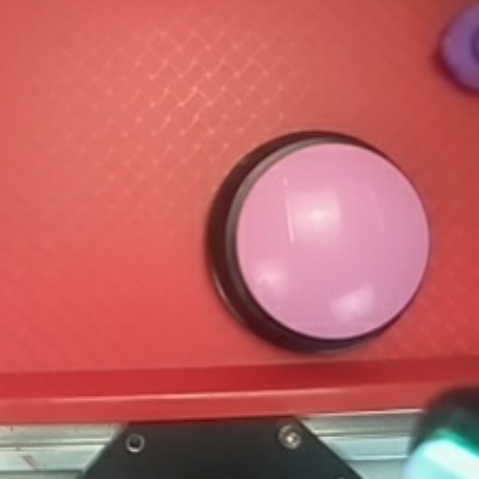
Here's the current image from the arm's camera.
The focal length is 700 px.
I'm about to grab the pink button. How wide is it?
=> 71mm
